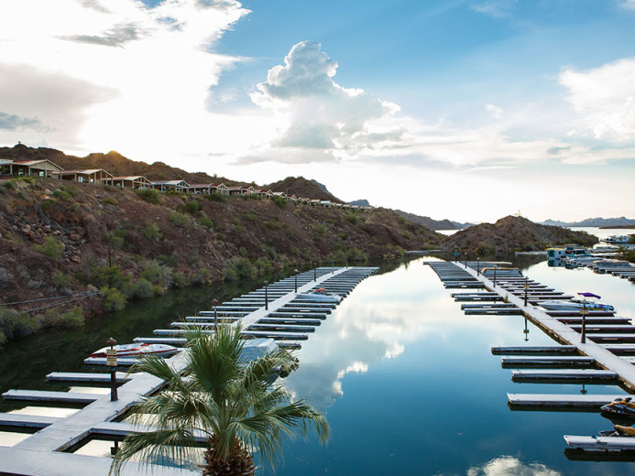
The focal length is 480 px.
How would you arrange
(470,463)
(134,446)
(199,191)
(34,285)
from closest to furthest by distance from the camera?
(134,446), (470,463), (34,285), (199,191)

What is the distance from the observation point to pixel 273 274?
5275cm

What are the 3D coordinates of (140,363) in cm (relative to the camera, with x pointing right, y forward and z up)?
(-277, 754, -198)

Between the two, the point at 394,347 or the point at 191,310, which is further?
the point at 191,310

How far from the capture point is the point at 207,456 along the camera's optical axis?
710 cm

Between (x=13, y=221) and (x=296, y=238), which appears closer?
(x=13, y=221)

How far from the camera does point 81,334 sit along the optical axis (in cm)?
2493

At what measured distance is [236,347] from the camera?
752cm

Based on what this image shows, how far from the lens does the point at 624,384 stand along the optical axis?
15929 millimetres

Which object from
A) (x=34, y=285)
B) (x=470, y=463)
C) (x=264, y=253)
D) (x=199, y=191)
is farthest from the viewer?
(x=199, y=191)

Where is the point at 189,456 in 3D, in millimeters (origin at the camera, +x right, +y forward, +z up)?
(-2583, 9662, -4408)

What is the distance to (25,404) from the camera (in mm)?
15265

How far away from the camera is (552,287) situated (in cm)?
4057

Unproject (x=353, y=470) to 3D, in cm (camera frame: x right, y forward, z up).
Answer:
(85, 1132, -556)

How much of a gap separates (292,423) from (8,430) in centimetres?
981

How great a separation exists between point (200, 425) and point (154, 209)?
144 feet

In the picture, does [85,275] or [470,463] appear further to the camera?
[85,275]

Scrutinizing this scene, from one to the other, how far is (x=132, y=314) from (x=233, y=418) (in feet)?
82.5

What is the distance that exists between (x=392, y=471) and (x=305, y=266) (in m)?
49.8

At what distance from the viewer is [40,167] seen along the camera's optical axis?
51.5 m

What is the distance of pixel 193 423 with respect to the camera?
718 cm

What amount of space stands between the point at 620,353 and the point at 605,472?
1119 cm

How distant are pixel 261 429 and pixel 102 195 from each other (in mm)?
47544
